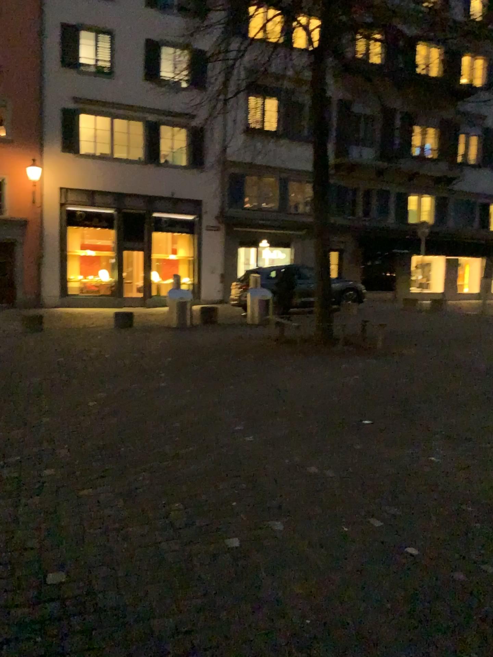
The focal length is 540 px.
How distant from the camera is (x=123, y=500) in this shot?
299 cm

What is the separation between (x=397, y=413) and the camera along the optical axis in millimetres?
4930

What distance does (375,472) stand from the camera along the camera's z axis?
351 centimetres

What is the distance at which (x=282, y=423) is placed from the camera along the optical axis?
4574mm

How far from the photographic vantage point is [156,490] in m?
3.14

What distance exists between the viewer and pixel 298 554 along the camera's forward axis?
2494 mm

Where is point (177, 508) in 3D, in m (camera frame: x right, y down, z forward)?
(-0.36, 1.00, 2.90)

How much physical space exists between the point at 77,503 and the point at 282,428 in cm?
192

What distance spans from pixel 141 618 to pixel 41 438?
2.27 meters

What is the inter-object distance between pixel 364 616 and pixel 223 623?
53 cm

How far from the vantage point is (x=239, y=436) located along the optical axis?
4.21 m

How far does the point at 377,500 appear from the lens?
121 inches

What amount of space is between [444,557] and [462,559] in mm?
77

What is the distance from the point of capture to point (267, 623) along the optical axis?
6.59 ft

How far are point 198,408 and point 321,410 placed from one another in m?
1.13

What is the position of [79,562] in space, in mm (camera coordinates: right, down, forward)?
(-724, 1052, 2375)

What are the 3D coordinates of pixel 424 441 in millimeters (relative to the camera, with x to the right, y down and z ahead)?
(1363, 920, 4160)
